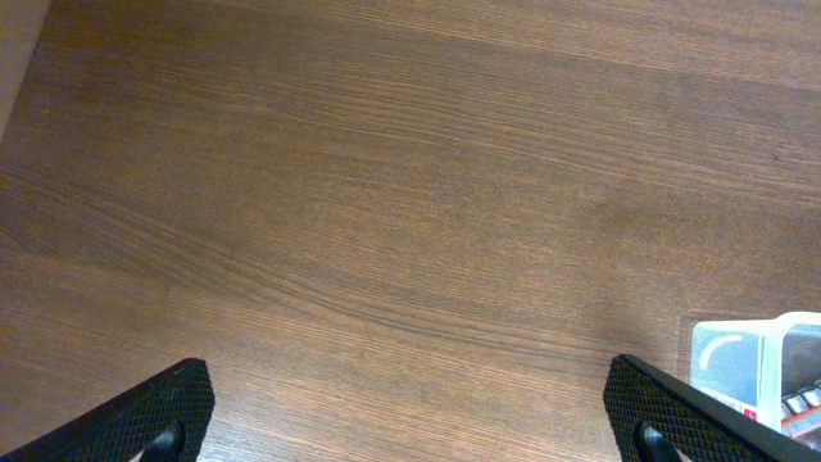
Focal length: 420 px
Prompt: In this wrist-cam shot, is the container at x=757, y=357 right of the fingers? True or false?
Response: true

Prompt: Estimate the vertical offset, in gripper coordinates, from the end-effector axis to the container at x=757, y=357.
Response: down 15.6 centimeters

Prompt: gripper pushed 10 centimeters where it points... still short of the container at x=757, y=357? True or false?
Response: true

